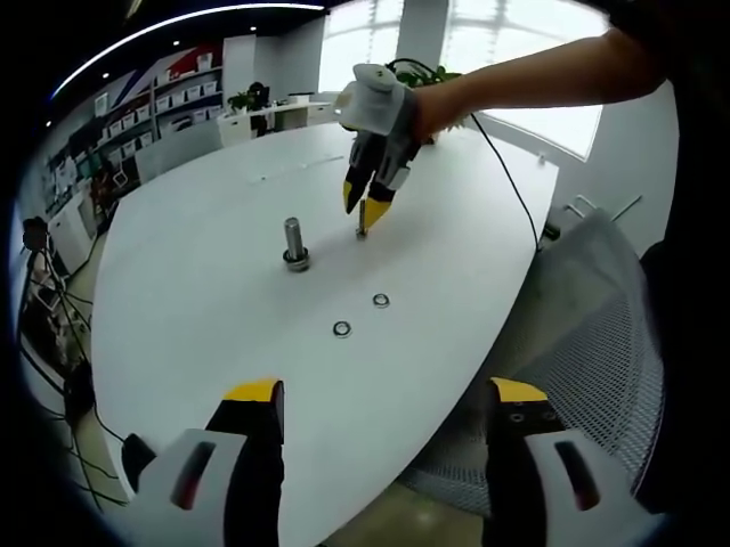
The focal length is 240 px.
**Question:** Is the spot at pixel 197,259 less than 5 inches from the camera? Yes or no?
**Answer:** No

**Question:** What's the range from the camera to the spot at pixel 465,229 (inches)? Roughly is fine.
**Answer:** 17

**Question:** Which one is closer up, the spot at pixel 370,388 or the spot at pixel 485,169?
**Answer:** spot at pixel 370,388

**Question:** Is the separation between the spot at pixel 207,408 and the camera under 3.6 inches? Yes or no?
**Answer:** No

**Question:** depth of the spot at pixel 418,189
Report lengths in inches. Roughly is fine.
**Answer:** 21

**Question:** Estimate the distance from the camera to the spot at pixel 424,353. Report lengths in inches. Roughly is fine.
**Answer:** 9

